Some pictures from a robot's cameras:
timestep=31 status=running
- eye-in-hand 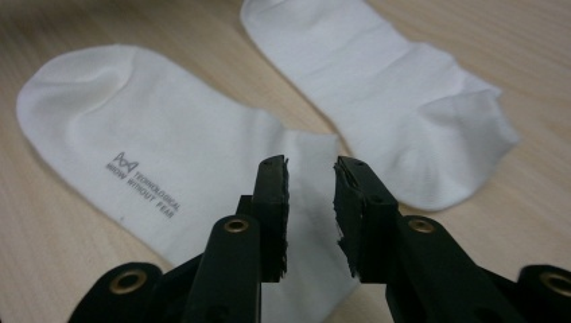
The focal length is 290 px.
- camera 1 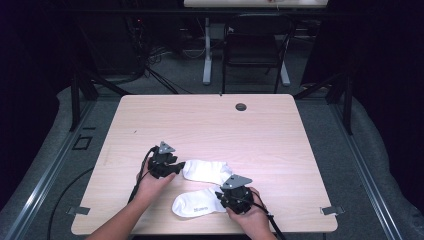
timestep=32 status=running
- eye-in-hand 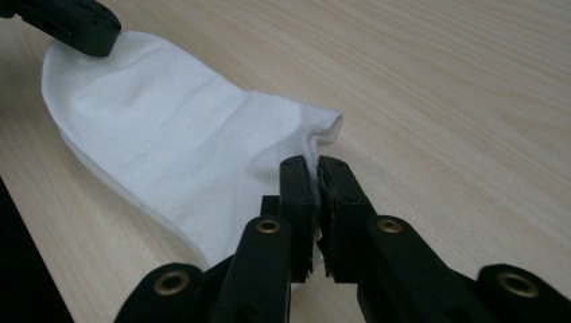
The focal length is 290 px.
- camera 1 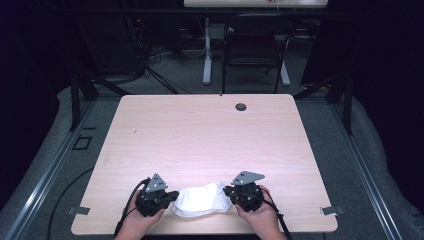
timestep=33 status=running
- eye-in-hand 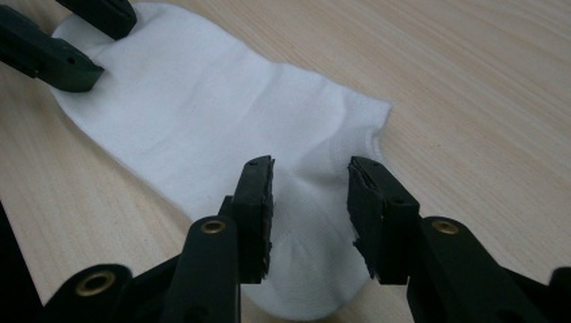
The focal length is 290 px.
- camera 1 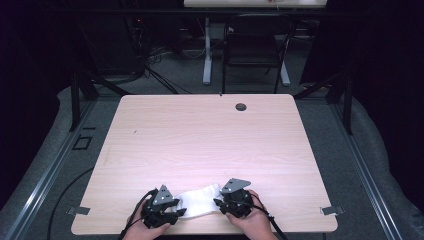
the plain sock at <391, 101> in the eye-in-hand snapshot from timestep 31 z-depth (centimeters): 16.3
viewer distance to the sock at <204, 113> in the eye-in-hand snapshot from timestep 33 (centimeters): 13.0
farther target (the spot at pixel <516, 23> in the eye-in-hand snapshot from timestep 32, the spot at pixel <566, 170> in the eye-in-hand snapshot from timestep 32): spot at pixel <516, 23> in the eye-in-hand snapshot from timestep 32
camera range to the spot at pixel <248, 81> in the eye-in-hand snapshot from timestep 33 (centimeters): 13.7
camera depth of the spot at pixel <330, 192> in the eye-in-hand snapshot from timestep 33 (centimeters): 10.3
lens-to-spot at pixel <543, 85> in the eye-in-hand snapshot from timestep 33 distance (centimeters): 14.8
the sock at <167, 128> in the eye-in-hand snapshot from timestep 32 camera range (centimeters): 14.6
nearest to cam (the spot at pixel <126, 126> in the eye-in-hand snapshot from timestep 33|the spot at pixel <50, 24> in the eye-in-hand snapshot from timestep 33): spot at pixel <126, 126> in the eye-in-hand snapshot from timestep 33
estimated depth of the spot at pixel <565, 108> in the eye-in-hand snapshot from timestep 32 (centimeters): 18.0
